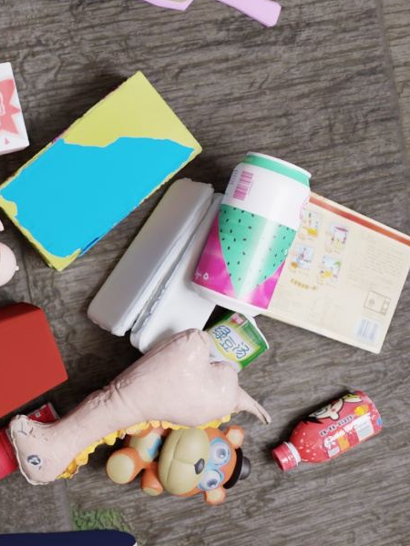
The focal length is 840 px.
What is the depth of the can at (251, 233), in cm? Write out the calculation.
Edge pixels: (280, 159), (224, 307)
Actual size: about 17.3 cm
Apparent size = sqrt((280 - 224)^2 + (307 - 159)^2) = 158 px
Distance = focal length * actual size / apparent size = 840 * 17.3 / 158 = 92.0 cm
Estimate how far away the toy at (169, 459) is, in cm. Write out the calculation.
Edge pixels: (105, 467), (251, 464)
Actual size: about 17.5 cm
Apparent size = sqrt((251 - 105)^2 + (467 - 464)^2) = 146 px
Distance = focal length * actual size / apparent size = 840 * 17.5 / 146 = 100.7 cm
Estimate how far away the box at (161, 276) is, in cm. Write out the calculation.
Edge pixels: (212, 186), (110, 333)
Actual size: about 21.0 cm
Apparent size = sqrt((212 - 110)^2 + (333 - 186)^2) = 179 px
Distance = focal length * actual size / apparent size = 840 * 21.0 / 179 = 98.5 cm
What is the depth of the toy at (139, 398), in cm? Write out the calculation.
Edge pixels: (9, 436), (237, 373)
Actual size: about 26.2 cm
Apparent size = sqrt((237 - 9)^2 + (436 - 373)^2) = 237 px
Distance = focal length * actual size / apparent size = 840 * 26.2 / 237 = 92.9 cm
